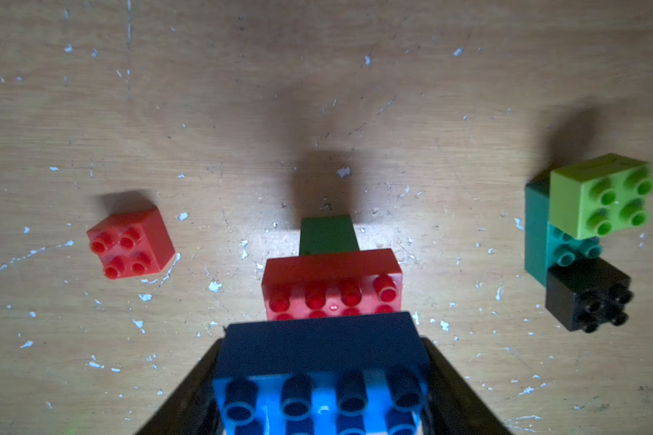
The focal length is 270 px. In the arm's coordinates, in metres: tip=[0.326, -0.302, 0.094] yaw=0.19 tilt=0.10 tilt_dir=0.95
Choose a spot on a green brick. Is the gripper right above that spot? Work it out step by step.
Green brick: at (327, 234)
Going straight down, the gripper lands at: (313, 308)
Gap right in the picture ≈ 0.011 m
Gap up in the picture ≈ 0.006 m
Picture right, in the arm's axes = (cos(yaw), sin(yaw)) = (cos(0.19), sin(0.19)) = (0.982, 0.189)
Picture up, in the arm's axes = (-sin(yaw), cos(yaw)) = (-0.189, 0.982)
Move = gap right × picture right + gap up × picture up = 0.011 × (0.982, 0.189) + 0.006 × (-0.189, 0.982) = (0.010, 0.008) m
New position = tip + move = (0.326, -0.302) + (0.010, 0.008) = (0.336, -0.294) m
Length of the move = √(0.010² + 0.008²) = 0.013 m
Lined up (within 0.02 m)? 0.013 < 0.02, so yes
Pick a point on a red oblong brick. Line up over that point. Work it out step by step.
Red oblong brick: at (333, 283)
Going straight down, the gripper lands at: (313, 308)
Gap right in the picture ≈ 0.010 m
Gap up in the picture ≈ 0.007 m
Picture right, in the arm's axes = (cos(yaw), sin(yaw)) = (cos(0.19), sin(0.19)) = (0.982, 0.189)
Picture up, in the arm's axes = (-sin(yaw), cos(yaw)) = (-0.189, 0.982)
Move = gap right × picture right + gap up × picture up = 0.010 × (0.982, 0.189) + 0.007 × (-0.189, 0.982) = (0.008, 0.009) m
New position = tip + move = (0.326, -0.302) + (0.008, 0.009) = (0.334, -0.293) m
Length of the move = √(0.008² + 0.009²) = 0.012 m
Lined up to begin with (within 0.02 m)? 0.012 < 0.02, so yes
